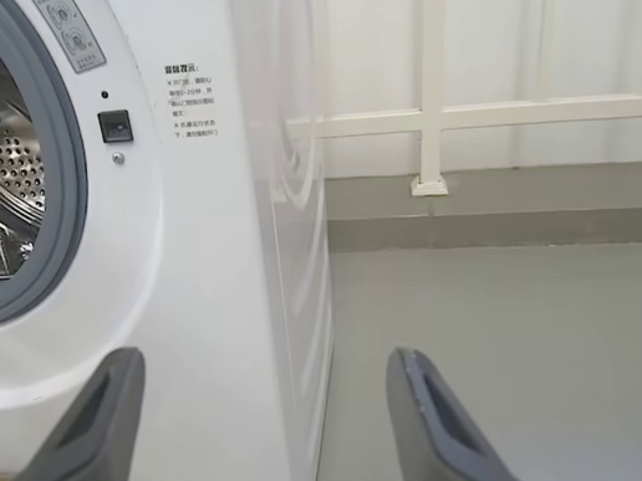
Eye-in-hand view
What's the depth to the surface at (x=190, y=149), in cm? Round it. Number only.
39
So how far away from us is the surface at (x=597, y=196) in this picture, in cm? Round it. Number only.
121
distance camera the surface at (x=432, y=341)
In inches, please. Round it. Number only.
36
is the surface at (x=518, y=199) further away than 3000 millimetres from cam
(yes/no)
No
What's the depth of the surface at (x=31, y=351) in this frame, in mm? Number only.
496
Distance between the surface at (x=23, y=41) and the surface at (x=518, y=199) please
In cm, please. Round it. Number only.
100
